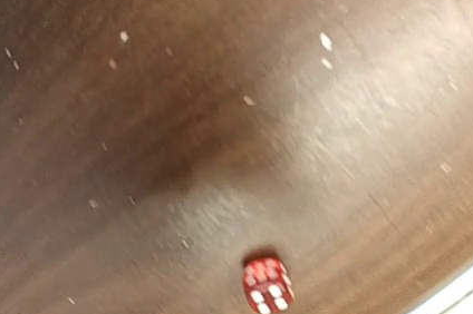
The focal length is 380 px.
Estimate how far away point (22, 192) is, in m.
0.133
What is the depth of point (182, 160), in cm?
13.0
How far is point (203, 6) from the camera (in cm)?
11.3
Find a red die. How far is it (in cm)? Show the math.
Position in the image: (266, 280)
Opposite edges: (244, 291), (289, 280)
Apparent span = √((289 - 244)² + (291 - 280)²) = 46 px
True span ≈ 1.7 cm
Distance from the camera = focal length · true span / apparent span = 380 · 1.7 / 46 = 14.0 cm
